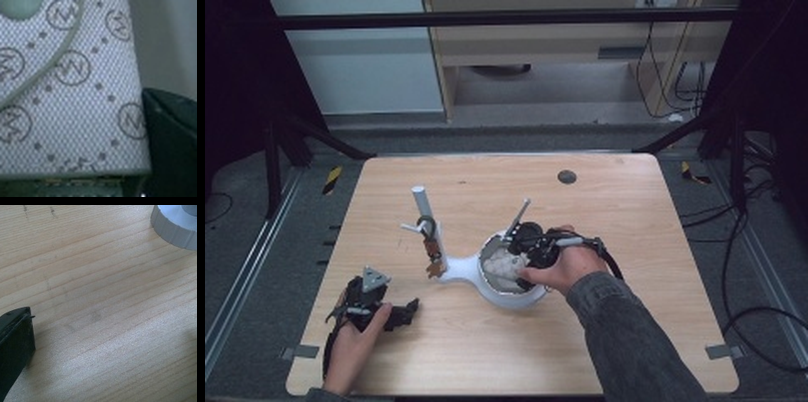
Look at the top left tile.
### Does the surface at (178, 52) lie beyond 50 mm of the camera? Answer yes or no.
yes

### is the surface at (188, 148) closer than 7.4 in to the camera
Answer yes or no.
yes

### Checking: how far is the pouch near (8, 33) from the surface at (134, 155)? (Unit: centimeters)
3.5 cm

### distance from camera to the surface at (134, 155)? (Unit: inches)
3.5 in

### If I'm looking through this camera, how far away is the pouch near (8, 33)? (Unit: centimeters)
8.2 cm

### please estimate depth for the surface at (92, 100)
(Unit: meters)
0.087 m

